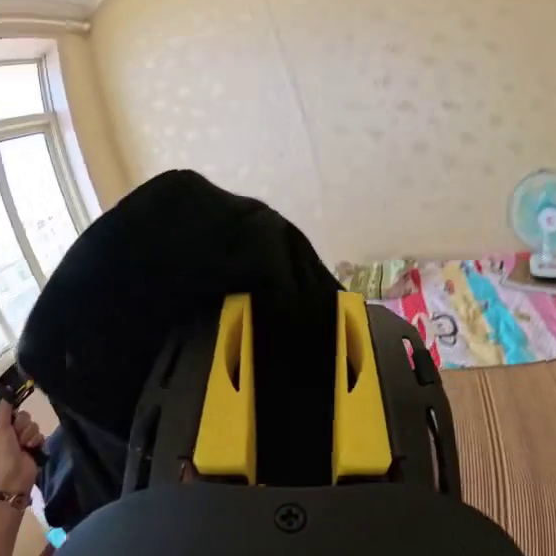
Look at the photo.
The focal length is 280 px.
Input: i need the depth for the surface at (57, 169)
Round it.
Output: 64 inches
Input: Estimate the camera's range to the surface at (428, 318). Round it.
Output: 40 inches
Input: depth from camera for the surface at (459, 165)
Round it.
Output: 44 inches
Input: Nearer to camera: the surface at (214, 158), or the surface at (402, 238)?
Output: the surface at (402, 238)
Input: camera to the surface at (515, 475) distance pls
Round it.
Output: 15 inches
Input: What distance is the surface at (496, 313) from the camera at? Round it.
Output: 34 inches
Input: How far is the surface at (402, 238) located from the surface at (214, 158)? Round it.
Output: 46 inches
